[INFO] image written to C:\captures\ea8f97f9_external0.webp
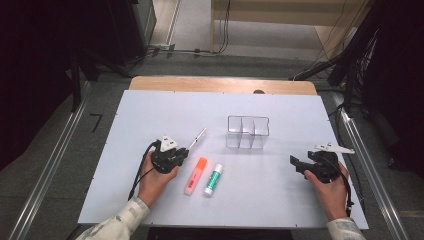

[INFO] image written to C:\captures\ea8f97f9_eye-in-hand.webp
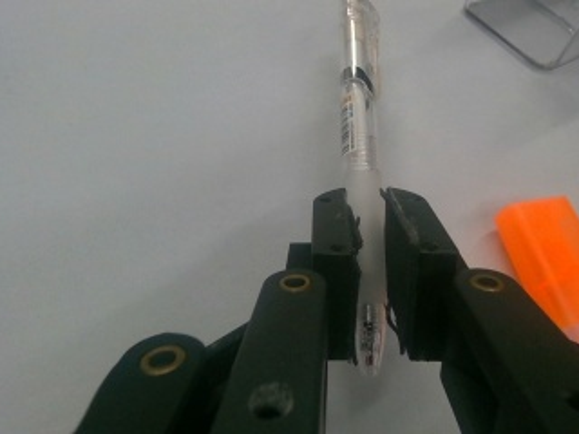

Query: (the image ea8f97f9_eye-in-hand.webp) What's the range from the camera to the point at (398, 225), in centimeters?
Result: 8.8 cm
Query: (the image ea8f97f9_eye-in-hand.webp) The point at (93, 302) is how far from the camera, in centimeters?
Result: 11.9 cm
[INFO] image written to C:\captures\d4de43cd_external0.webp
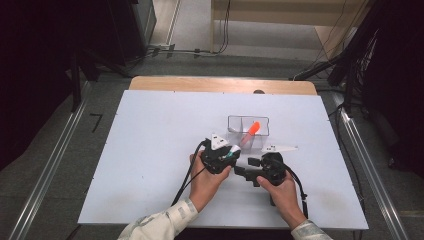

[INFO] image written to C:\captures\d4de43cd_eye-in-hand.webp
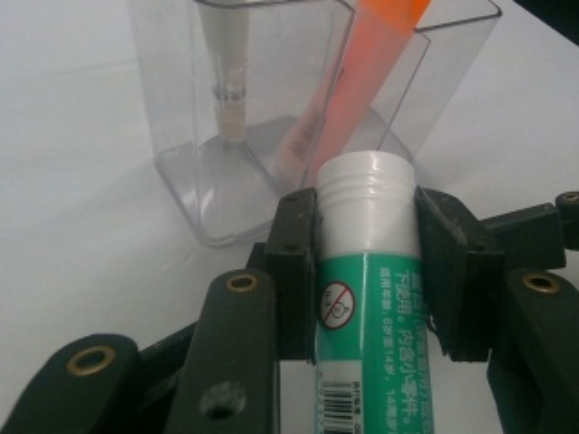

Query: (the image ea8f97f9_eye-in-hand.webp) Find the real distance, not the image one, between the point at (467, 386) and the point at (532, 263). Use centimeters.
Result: 6.0 cm
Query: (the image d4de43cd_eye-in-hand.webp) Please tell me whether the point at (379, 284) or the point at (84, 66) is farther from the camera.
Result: the point at (84, 66)
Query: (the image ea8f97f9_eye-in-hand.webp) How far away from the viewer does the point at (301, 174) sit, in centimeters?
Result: 14.3 cm
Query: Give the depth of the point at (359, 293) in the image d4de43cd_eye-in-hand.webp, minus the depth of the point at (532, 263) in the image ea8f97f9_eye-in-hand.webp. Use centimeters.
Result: -3.0 cm
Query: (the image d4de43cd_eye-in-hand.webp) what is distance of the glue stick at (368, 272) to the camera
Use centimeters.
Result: 8.1 cm
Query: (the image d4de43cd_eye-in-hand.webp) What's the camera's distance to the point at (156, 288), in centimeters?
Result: 15.3 cm
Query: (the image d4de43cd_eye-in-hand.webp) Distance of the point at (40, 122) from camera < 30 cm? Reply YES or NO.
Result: YES
